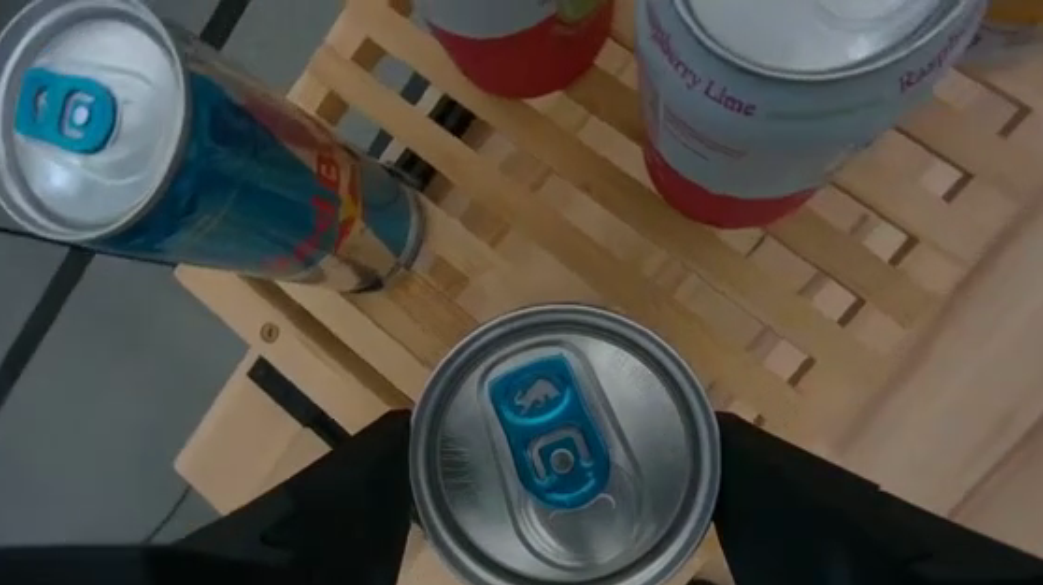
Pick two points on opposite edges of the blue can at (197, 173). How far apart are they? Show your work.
Physical size ≈ 4.6 cm
Edge pixels: (183, 262), (216, 57)
Size in the image = √((216 − 183)² + (262 − 57)²) = 208 px
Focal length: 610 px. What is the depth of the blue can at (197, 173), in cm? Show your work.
Depth = focal length × physical size / size in the image = 610 × 4.6 / 208 = 13.5 cm
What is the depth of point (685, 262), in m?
0.228
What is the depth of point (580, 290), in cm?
23.6
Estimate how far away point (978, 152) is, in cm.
20.4
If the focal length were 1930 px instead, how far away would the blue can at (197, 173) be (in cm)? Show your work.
Depth = focal length × physical size / size in the image = 1930 × 4.6 / 208 = 42.7 cm
